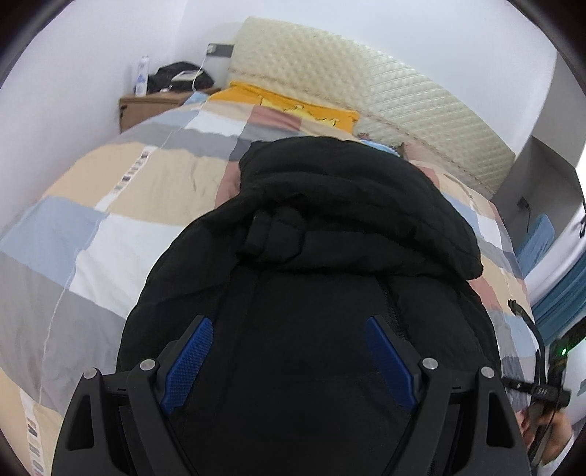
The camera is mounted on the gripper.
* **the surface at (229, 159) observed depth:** 47.5 cm
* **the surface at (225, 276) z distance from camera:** 21.7 cm
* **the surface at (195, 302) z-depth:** 18.4 cm
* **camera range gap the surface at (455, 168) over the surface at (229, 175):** 54.7 cm
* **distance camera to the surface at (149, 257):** 25.7 cm
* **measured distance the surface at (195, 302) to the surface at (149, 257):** 13.3 cm
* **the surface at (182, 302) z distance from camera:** 17.6 cm
